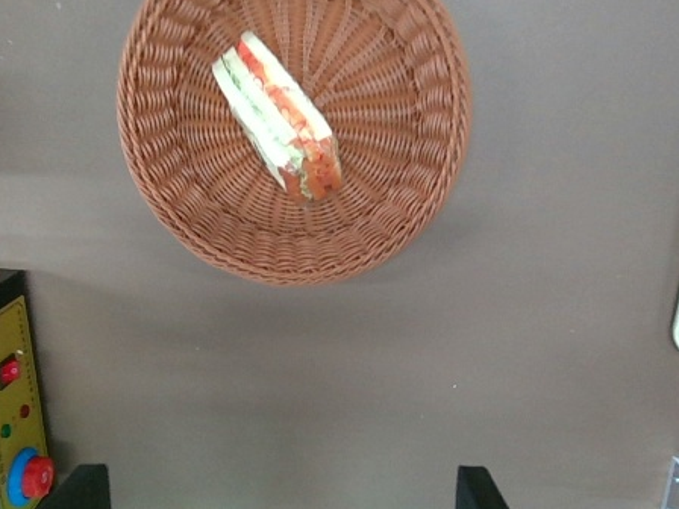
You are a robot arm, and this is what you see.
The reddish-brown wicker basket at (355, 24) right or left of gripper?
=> right
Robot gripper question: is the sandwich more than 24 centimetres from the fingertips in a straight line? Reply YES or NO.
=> YES
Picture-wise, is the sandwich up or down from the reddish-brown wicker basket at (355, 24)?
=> down
